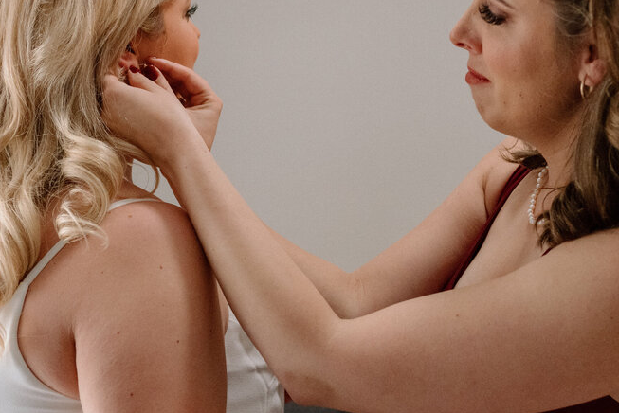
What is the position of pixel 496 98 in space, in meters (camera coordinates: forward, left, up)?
(1.03, -0.25, 0.14)

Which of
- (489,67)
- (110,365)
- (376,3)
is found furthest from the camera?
(376,3)

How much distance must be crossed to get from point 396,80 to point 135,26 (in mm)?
1561

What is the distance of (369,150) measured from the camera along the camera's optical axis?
2524 mm

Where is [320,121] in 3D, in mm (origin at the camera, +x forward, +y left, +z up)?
(2512, -36, 275)

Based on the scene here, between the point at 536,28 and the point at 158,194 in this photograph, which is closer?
the point at 536,28

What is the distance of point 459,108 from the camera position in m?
2.51

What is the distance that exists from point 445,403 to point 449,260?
52 centimetres

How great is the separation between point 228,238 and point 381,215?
168 centimetres

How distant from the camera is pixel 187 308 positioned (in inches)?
34.5

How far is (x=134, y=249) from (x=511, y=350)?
17.3 inches

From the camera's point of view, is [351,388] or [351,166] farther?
[351,166]

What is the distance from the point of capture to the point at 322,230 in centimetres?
258

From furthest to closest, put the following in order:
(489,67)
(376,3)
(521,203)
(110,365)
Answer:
(376,3), (521,203), (489,67), (110,365)

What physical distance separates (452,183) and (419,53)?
0.43m

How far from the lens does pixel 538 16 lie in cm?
95

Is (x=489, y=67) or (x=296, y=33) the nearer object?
(x=489, y=67)

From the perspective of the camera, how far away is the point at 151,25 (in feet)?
3.50

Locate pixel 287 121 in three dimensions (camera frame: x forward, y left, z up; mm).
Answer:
(2517, 72, 276)

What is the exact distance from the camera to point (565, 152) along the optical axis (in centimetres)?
108

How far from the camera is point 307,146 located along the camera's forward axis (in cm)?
253

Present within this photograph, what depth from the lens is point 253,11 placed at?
249cm

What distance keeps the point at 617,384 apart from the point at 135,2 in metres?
0.77
